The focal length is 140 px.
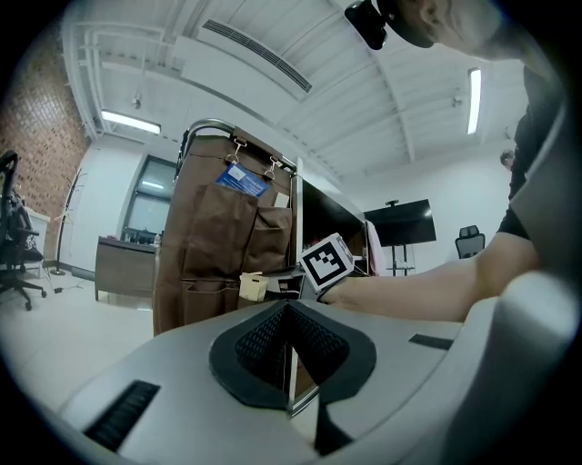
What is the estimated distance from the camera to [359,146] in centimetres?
264.7

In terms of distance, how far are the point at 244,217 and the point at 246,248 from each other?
0.066m

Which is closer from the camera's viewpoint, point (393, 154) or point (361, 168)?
point (393, 154)

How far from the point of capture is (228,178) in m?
0.251

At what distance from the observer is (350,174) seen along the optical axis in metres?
3.802

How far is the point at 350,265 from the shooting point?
197 mm

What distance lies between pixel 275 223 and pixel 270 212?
27 mm

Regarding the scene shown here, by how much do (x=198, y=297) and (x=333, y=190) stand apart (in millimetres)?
613

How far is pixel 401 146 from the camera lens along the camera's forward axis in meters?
2.362

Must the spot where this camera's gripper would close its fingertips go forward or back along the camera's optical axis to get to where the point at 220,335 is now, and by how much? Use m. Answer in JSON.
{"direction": "back", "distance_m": 0.054}

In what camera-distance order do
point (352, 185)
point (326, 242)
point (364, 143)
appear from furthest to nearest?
1. point (352, 185)
2. point (364, 143)
3. point (326, 242)

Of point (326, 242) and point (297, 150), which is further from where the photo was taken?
point (297, 150)

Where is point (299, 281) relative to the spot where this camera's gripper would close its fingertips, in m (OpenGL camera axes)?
(0.007, -0.031, -0.112)

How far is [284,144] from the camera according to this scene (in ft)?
8.055

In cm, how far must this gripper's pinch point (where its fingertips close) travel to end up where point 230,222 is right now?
18.8

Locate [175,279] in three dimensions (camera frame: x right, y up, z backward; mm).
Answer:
(-206, -86, -197)

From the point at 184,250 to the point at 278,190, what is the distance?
0.280m

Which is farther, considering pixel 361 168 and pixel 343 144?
pixel 361 168

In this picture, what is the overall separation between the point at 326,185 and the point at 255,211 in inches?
15.23

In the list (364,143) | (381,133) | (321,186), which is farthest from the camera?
(364,143)

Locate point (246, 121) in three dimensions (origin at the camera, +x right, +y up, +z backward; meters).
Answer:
(-0.697, 1.777, -1.789)

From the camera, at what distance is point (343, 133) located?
235.5cm

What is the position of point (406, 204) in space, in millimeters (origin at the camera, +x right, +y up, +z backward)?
(2888, 674, -2770)

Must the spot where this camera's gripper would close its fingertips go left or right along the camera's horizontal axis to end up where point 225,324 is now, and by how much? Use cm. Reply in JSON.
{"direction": "left", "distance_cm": 4.6}

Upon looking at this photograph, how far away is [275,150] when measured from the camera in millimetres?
355

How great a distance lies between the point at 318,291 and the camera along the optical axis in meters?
0.202

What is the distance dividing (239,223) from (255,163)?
0.182 m
